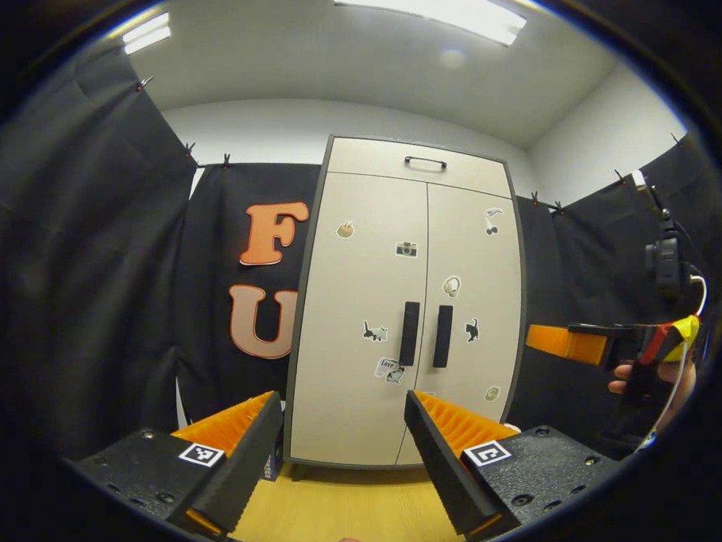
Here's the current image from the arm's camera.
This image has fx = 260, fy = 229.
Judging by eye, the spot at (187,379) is 79.2 cm from the camera.
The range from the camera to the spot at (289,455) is 43.2 cm.
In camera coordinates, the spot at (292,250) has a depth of 98.5 cm.
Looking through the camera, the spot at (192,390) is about 79.6 cm away.
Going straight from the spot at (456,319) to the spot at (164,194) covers 117.3 cm.
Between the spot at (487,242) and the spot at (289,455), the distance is 75.7 cm.
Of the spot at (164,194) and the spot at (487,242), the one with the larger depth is the spot at (164,194).
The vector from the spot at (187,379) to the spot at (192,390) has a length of 6.5 cm.
